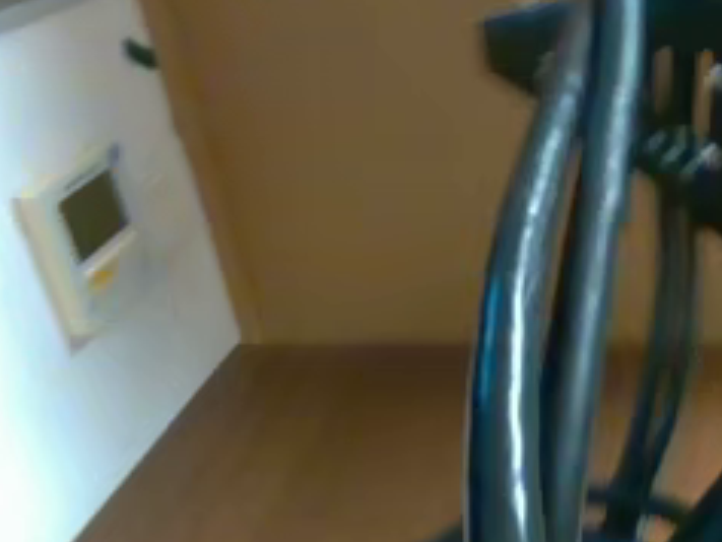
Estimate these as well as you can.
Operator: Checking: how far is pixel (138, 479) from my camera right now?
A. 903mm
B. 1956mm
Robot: A
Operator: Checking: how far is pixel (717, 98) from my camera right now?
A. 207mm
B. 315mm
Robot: A
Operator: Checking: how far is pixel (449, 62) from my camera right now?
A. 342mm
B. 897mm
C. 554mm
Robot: B
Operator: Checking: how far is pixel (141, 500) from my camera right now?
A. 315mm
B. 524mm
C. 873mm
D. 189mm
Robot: C
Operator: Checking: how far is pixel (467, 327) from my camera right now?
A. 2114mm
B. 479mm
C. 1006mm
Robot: C
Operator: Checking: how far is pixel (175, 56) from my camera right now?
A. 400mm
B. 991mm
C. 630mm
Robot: B
